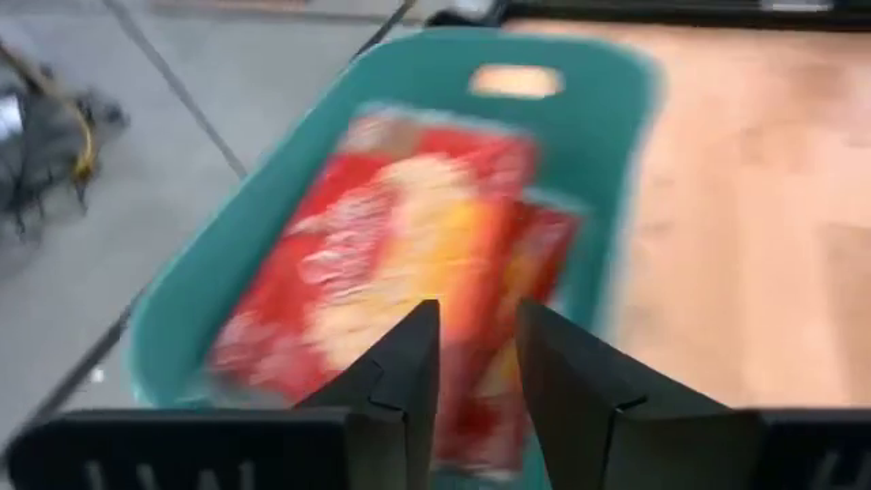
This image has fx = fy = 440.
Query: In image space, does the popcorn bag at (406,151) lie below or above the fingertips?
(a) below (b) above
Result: (b)
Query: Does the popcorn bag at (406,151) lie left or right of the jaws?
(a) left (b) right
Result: (a)
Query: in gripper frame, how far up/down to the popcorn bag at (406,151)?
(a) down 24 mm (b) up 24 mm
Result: (b)
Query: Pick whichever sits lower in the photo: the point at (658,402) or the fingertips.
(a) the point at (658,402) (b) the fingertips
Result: (a)
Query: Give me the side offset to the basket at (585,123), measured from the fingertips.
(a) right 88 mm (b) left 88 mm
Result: (a)
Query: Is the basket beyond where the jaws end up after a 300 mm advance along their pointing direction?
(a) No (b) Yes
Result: (a)
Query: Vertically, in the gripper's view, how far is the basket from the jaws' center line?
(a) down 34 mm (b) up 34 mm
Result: (b)
